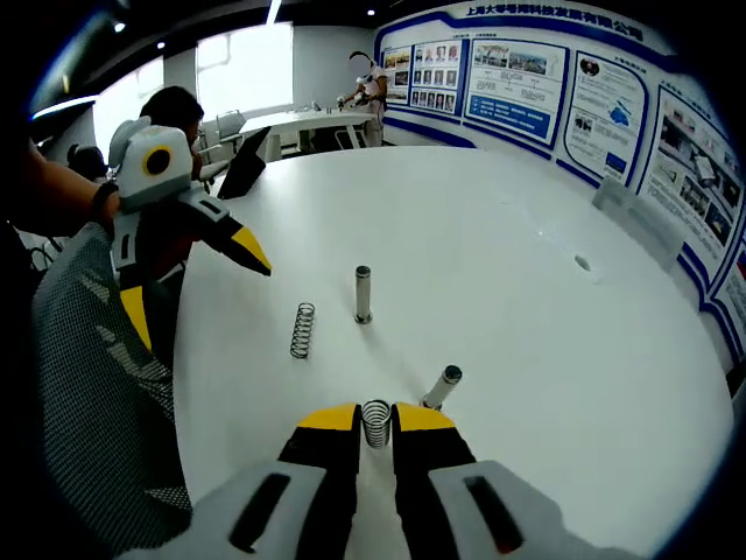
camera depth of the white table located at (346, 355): 20.2cm
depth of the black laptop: 46.5cm
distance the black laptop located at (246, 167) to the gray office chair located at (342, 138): 193.7cm
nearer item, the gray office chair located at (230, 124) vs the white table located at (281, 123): the white table
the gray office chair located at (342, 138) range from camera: 202.3cm
